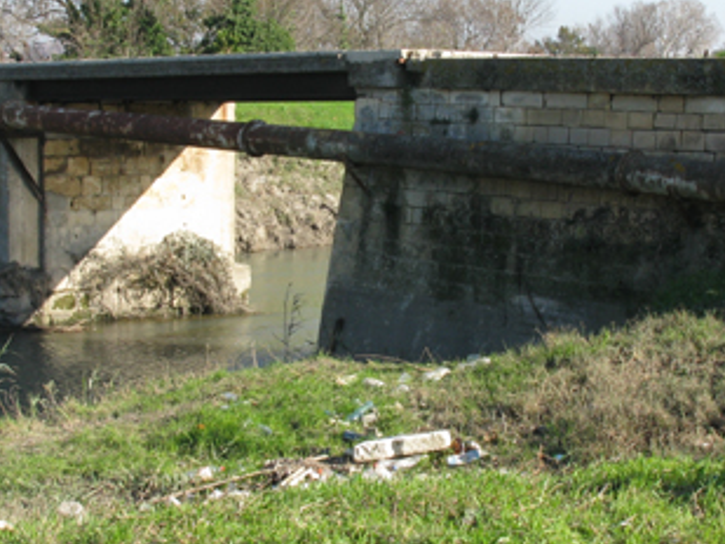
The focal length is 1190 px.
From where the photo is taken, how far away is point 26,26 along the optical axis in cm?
4354

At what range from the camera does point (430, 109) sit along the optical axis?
40.8ft

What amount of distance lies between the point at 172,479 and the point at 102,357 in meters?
10.2

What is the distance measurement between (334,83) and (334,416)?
824cm

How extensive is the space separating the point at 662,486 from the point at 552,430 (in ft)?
5.70

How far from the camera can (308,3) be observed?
46.8m

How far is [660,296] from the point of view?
10252mm

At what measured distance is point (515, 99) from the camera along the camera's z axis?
11.7 m

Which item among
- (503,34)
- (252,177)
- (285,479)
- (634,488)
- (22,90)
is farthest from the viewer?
(503,34)

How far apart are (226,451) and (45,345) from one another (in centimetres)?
1094

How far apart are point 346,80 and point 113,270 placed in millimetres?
6353

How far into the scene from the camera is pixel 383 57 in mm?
12631

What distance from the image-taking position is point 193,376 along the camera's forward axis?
34.9 feet

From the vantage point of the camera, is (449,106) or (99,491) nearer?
(99,491)

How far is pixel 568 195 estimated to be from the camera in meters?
11.3

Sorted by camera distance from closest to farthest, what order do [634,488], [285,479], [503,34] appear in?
[634,488], [285,479], [503,34]

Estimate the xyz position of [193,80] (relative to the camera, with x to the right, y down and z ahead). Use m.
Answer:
(-2.36, -2.69, 16.86)

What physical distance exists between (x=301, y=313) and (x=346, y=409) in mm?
11918

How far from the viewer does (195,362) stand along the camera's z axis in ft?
51.0

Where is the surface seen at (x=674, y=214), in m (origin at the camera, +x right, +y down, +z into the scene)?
(2.81, -0.52, 10.57)

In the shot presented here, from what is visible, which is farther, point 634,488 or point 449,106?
point 449,106

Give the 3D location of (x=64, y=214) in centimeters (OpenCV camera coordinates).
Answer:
(-469, -91, 1905)

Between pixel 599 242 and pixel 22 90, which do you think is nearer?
pixel 599 242
